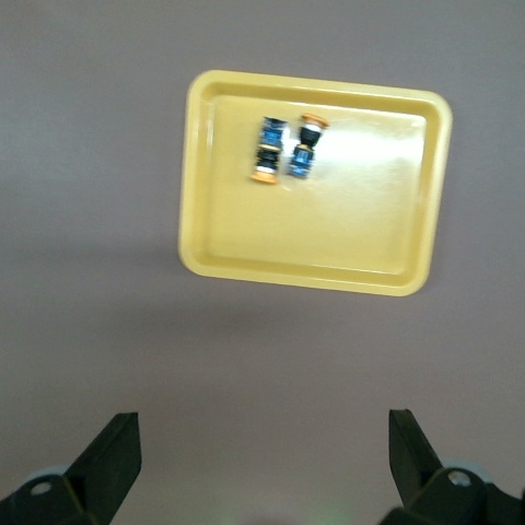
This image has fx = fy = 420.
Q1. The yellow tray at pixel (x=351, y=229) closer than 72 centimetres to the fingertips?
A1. yes

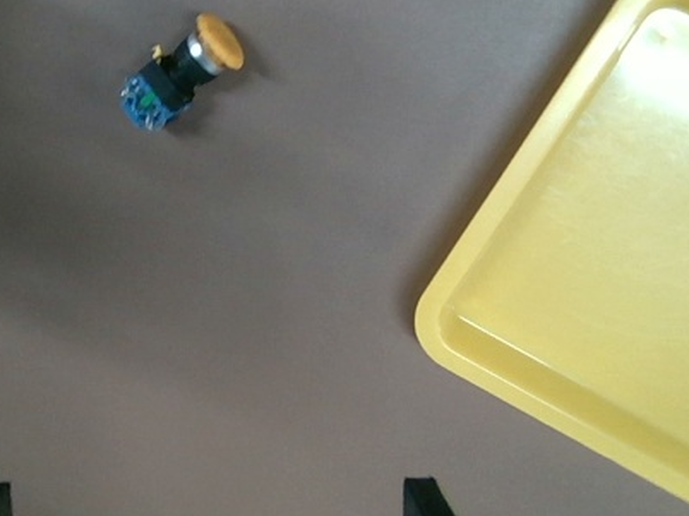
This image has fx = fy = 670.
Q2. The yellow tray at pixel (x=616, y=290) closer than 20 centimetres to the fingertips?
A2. no

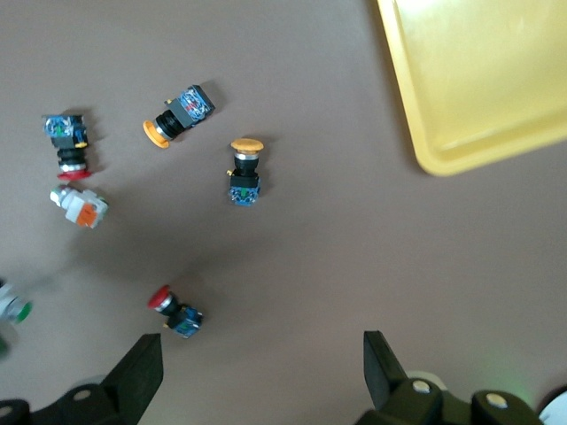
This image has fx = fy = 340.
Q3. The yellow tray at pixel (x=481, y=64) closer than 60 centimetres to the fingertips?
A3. yes

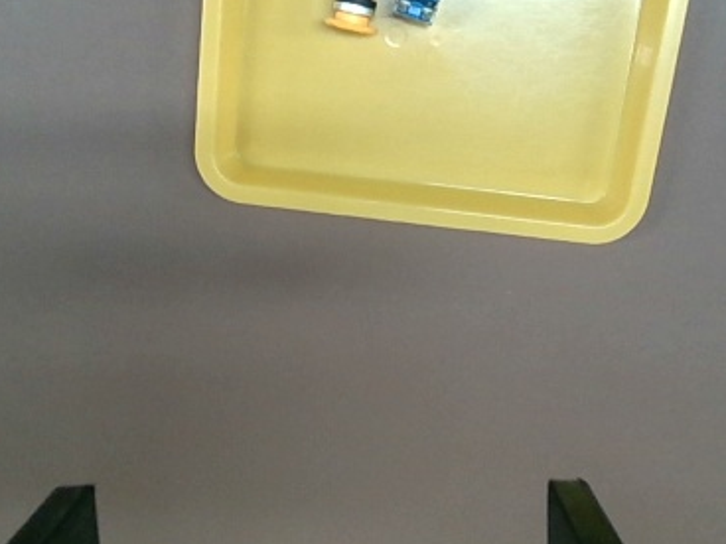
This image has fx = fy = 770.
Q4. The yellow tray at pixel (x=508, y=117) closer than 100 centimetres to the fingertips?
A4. yes

